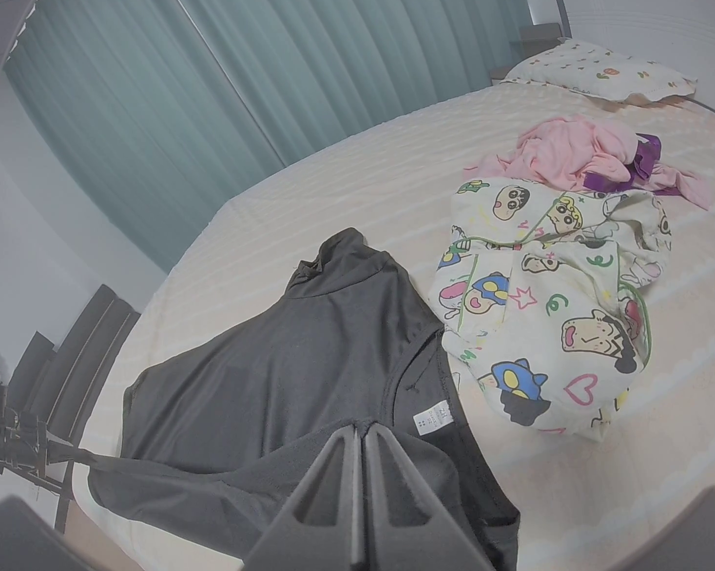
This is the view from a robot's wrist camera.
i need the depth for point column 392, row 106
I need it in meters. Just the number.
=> 1.258
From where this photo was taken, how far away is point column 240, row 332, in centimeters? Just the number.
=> 37.3
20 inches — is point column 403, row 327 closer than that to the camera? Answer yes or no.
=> Yes
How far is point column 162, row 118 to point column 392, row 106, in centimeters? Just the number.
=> 145.6
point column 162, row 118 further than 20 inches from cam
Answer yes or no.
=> Yes
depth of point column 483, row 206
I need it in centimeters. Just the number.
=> 27.1
